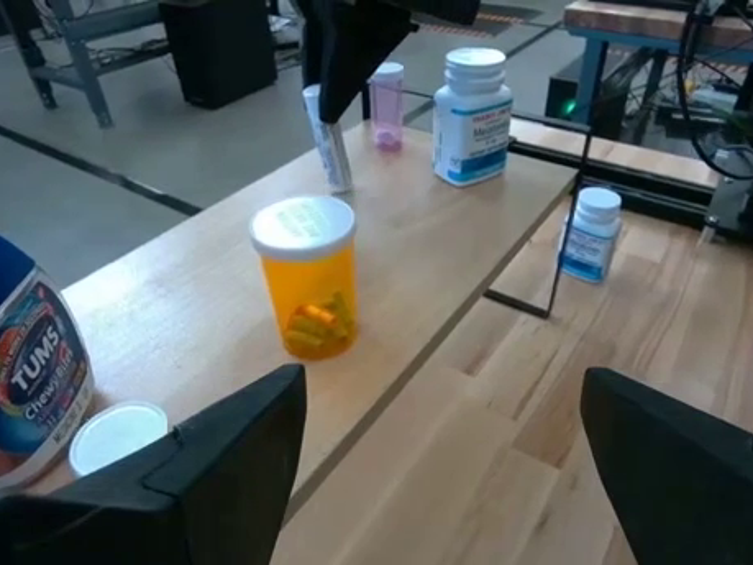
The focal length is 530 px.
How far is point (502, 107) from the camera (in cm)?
35.3
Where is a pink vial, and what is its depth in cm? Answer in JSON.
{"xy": [387, 81], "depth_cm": 40.1}
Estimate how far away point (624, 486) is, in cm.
9.1
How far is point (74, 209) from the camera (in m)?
2.325
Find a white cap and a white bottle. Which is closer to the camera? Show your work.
White cap: pixel (302, 229), depth ~ 22.1 cm
White bottle: pixel (474, 97), depth ~ 34.1 cm
Depths: 22.1 < 34.1
Answer: white cap
